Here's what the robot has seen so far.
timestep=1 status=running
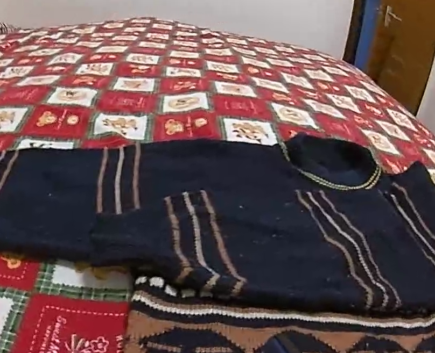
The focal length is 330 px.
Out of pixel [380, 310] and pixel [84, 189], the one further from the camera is pixel [84, 189].
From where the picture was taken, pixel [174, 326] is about 203 mm away.
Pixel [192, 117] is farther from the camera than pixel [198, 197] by 174 mm.
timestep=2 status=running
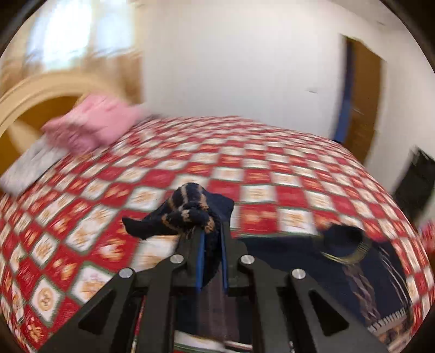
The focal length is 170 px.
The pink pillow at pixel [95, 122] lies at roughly 645 mm from the camera.
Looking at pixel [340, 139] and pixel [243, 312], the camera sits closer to pixel [243, 312].
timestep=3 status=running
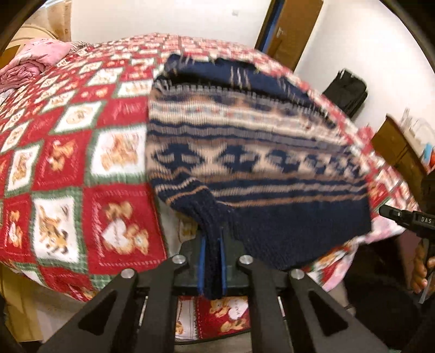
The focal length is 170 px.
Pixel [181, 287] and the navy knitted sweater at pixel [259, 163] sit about 170 mm from each other.
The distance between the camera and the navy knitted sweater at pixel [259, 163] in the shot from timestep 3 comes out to 200 mm.
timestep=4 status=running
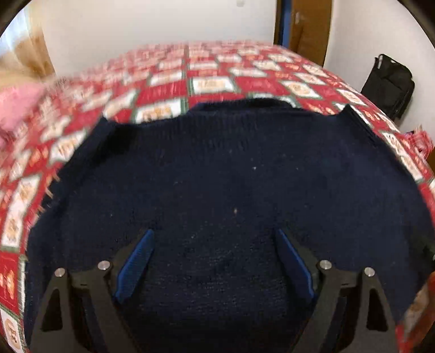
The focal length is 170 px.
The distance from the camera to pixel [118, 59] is 729 mm.
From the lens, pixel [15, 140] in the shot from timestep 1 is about 386 mm away.
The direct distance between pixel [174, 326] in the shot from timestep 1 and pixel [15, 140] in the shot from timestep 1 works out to 343 mm.
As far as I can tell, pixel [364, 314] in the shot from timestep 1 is 243 mm from the camera.
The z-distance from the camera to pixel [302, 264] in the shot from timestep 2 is 246 mm.
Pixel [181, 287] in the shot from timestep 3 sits 64 mm from the camera.
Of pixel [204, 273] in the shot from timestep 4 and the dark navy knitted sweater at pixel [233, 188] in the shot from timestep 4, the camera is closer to pixel [204, 273] in the shot from timestep 4.
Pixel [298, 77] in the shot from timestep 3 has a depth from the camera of 690 mm.
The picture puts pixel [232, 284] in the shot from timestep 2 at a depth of 66 mm.
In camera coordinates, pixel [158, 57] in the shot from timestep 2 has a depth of 1508 mm.
